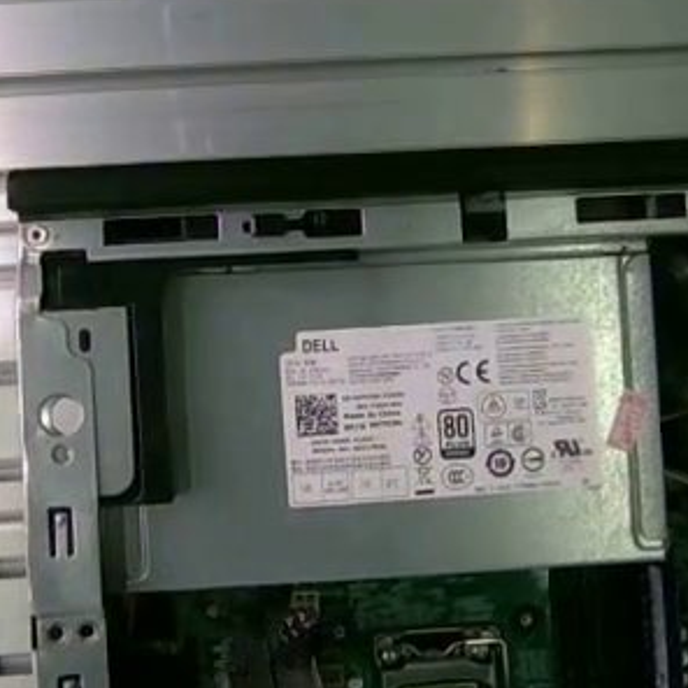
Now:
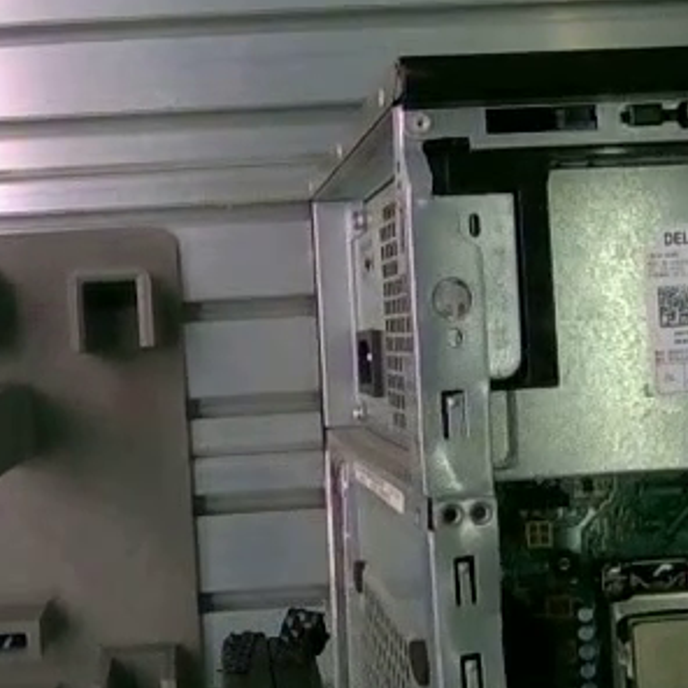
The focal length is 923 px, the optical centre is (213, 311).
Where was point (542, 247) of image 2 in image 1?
[158, 361]
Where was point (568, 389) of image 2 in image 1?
[199, 501]
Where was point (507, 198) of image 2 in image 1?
[121, 312]
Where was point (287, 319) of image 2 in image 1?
hidden
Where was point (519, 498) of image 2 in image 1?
hidden
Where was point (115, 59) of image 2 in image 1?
out of view
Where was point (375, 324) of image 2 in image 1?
hidden
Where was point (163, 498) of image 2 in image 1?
out of view
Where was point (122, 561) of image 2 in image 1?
out of view
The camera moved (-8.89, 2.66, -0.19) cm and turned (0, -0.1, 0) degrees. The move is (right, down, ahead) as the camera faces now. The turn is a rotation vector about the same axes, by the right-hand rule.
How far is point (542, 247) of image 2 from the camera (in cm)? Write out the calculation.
In image 1: (158, 361)
Lens distortion: small
Corrected for the turn = (158, 361) rotated by (0, 0.1, 0) degrees = (160, 361)
Disparity in x = 160 − 542 = -382 px
Pixels from centre = 160 − 213 = -53 px
Depth = (focal length × move right − pixels from centre × move ahead) ÷ disparity = (923 × (-8.89) − (-53) × (-0.19)) ÷ (-382) = (-8205.47 − 10.07) ÷ (-382) = -8215.54 ÷ (-382) = 21.5 cm
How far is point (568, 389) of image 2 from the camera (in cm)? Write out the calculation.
In image 1: (199, 501)
Lens distortion: small
Corrected for the turn = (199, 501) rotated by (0, 0.1, 0) degrees = (201, 501)
Disparity in x = 201 − 568 = -367 px
Pixels from centre = 201 − 213 = -12 px
Depth = (focal length × move right − pixels from centre × move ahead) ÷ disparity = (923 × (-8.89) − (-12) × (-0.19)) ÷ (-367) = (-8205.47 − 2.28) ÷ (-367) = -8207.75 ÷ (-367) = 22.4 cm
